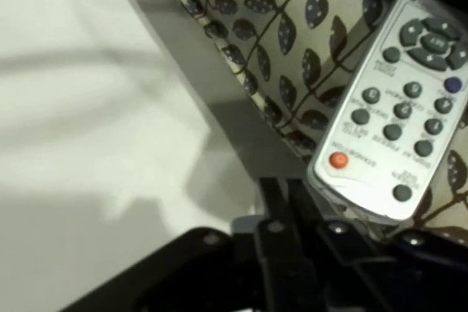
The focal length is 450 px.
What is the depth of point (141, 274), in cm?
10.6
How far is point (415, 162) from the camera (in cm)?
18.9
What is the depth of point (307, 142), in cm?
25.7
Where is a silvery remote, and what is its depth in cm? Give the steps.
Pixel: (380, 152)
Opposite edges: (366, 54), (466, 105)
Size in pixels = sqrt((466 - 366)^2 + (105 - 54)^2) = 112 px
True size: about 4.7 cm
Depth = focal length * true size / size in pixels = 450 * 4.7 / 112 = 18.9 cm
